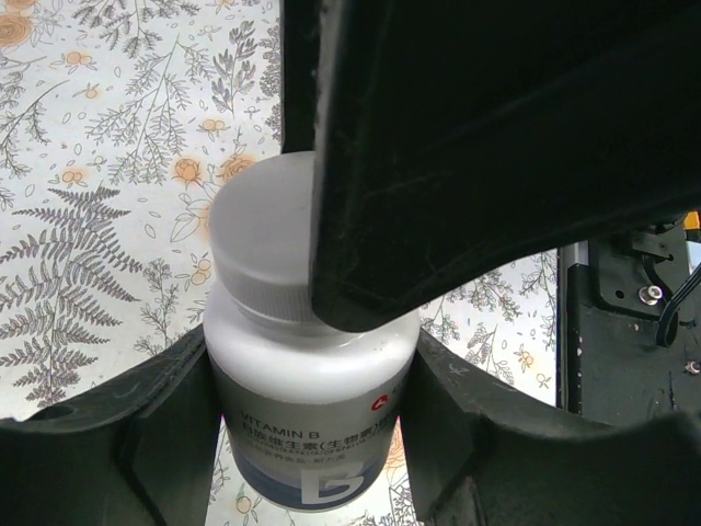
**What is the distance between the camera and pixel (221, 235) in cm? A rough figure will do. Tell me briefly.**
It's about 9 cm away.

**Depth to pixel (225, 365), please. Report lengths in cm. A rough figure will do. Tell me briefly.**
About 10 cm.

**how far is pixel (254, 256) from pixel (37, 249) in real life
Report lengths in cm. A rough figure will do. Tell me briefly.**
Estimated: 29 cm.

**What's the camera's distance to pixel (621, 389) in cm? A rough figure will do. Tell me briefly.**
Looks like 32 cm.

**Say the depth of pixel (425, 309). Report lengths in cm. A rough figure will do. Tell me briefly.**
I'd say 32 cm.

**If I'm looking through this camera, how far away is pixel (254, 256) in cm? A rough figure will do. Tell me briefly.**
8 cm, roughly.

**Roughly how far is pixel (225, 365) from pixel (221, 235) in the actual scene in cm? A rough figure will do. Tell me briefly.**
Close to 3 cm.

